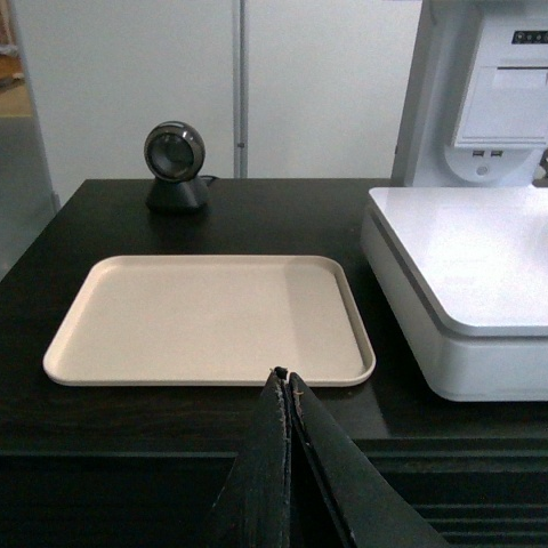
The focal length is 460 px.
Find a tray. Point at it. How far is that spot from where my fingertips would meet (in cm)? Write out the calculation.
Where the fingertips would meet: pixel (280, 387), depth ≈ 10.0 cm
Tray: pixel (153, 320), depth ≈ 48.5 cm
Ahead = object depth - fingertip depth = 48.5 - 10.0 = 38.5 cm
Right of the fingertips ≈ -10.0 cm
Down from the fingertips ≈ 1.6 cm
Distance = sqrt(ahead^2 + right^2 + down^2) = sqrt(38.5^2 + (-10.0)^2 + 1.6^2) = 39.8 cm
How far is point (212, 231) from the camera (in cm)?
66.7
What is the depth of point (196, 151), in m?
0.678
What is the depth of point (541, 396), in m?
0.359
